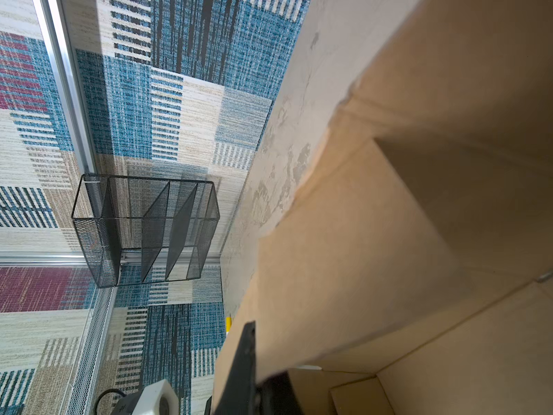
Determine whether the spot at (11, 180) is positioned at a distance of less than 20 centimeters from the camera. No.
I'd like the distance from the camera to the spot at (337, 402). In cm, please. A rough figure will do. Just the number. 20
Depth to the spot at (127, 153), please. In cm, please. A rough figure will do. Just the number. 55
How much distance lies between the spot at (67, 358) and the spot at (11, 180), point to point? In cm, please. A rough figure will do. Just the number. 47
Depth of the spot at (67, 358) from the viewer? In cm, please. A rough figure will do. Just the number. 61
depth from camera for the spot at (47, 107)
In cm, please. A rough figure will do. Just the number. 42
